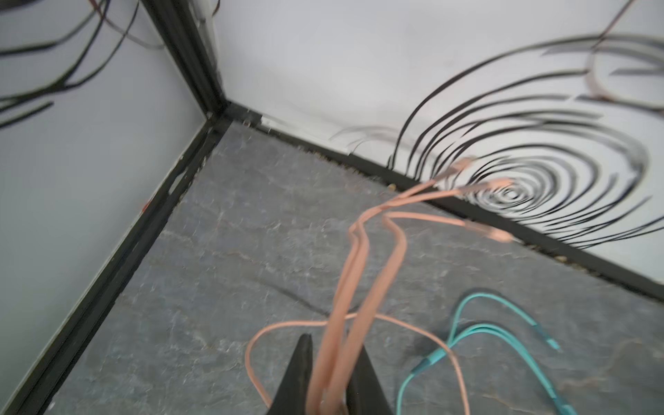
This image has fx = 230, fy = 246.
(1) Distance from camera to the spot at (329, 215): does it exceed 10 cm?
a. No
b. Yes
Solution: b
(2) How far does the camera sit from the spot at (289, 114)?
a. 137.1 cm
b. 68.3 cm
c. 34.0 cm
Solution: c
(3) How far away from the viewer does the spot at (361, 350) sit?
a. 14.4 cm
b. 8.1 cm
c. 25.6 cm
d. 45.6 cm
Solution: b
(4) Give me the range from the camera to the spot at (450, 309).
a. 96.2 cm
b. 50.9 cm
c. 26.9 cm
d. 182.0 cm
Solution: c
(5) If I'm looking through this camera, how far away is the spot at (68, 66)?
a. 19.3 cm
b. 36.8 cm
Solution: a
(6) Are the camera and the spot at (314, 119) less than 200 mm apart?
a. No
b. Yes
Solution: a
